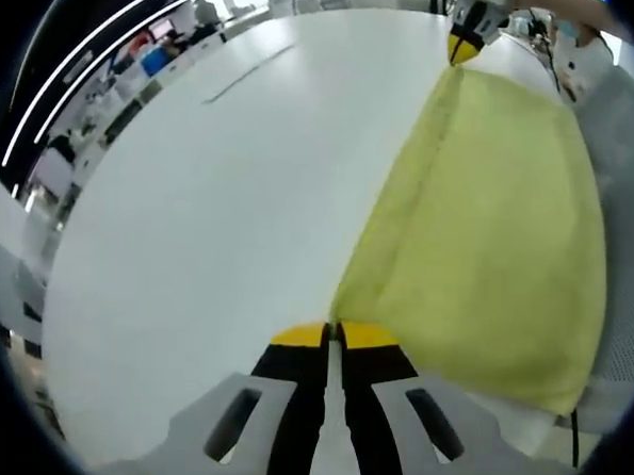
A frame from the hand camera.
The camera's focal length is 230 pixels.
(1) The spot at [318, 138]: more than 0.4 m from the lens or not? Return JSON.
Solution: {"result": false}
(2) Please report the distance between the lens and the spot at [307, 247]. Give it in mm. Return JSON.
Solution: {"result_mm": 154}
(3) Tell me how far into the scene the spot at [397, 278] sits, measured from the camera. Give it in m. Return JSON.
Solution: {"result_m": 0.124}
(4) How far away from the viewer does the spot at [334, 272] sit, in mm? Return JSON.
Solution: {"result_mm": 142}
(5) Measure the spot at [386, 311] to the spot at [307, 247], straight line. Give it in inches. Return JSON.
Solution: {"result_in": 2.6}
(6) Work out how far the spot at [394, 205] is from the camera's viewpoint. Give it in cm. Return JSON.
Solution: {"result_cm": 14.3}
